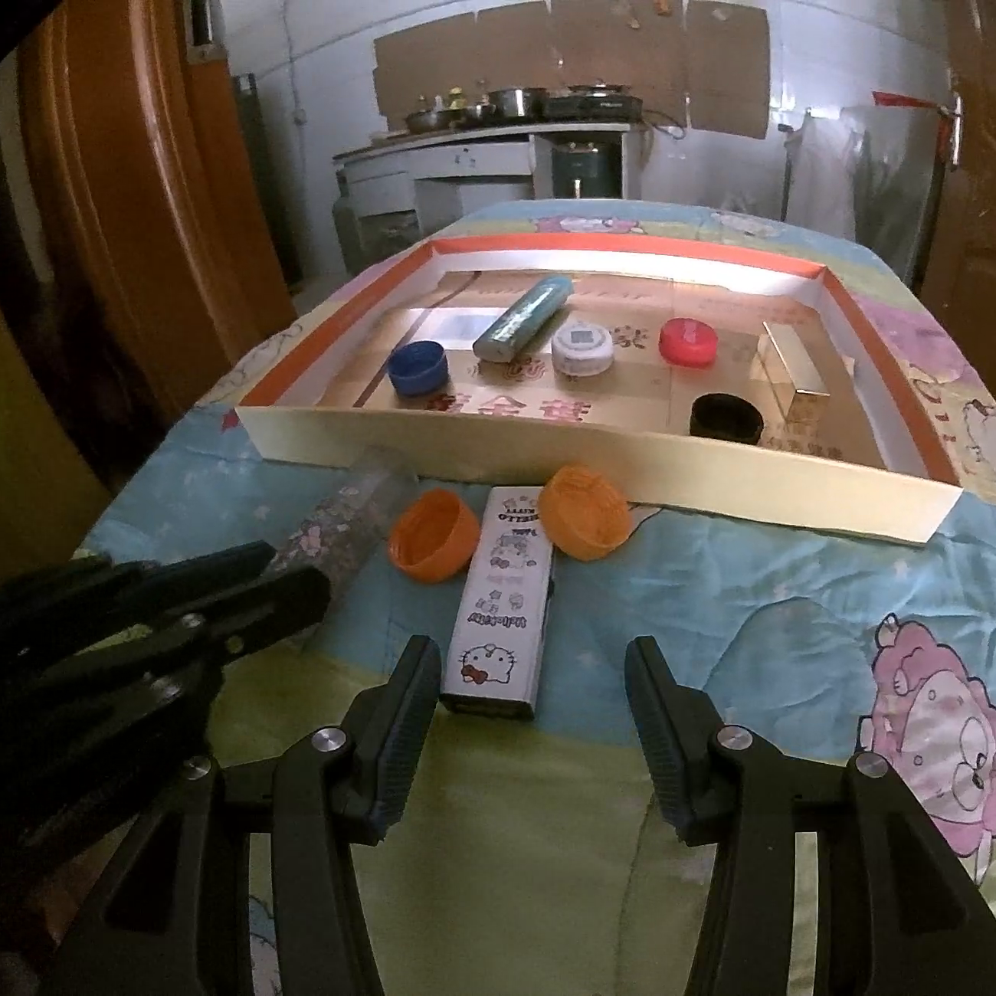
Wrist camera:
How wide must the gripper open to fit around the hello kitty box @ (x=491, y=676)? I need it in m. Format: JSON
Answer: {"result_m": 0.025}
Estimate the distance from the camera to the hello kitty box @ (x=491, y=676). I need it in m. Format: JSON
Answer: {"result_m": 0.119}
